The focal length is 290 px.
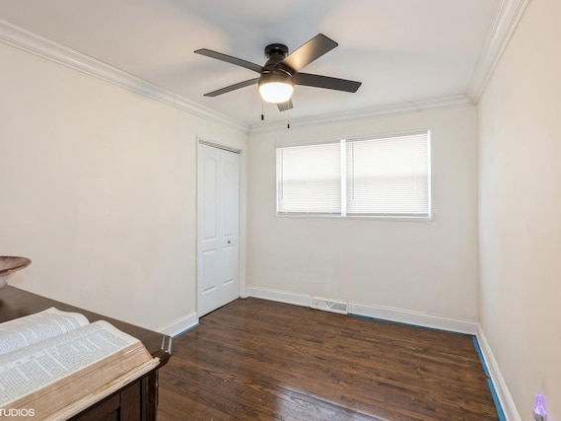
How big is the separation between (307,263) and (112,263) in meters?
2.29

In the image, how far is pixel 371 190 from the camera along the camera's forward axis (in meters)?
3.48

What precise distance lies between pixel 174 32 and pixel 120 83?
0.88 m

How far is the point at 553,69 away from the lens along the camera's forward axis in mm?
1258

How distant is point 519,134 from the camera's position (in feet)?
5.52

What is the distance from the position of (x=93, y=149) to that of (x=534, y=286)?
9.74 feet

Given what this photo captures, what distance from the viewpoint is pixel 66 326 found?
29.7 inches

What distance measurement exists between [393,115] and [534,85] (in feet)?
6.36

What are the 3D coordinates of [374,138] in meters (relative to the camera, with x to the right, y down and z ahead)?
(1.10, -0.85, 3.45)

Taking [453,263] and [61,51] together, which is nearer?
[61,51]

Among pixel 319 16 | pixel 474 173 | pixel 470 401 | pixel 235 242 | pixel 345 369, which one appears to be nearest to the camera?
pixel 319 16

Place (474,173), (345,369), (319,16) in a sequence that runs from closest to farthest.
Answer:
(319,16) < (345,369) < (474,173)

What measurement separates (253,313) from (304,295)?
0.71 m

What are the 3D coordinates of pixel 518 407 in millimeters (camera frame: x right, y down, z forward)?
(1358, 1131, 1708)

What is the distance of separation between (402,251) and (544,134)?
2155 mm

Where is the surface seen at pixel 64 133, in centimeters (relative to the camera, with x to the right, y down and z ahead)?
(-158, -56, 204)

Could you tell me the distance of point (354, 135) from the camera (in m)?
3.53

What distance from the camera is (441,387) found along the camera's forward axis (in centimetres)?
217

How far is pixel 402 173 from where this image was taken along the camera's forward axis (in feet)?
11.0

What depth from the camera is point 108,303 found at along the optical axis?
235 centimetres

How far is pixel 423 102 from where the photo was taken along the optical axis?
314 centimetres

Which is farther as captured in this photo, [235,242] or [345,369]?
[235,242]

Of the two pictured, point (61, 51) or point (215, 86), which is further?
point (215, 86)
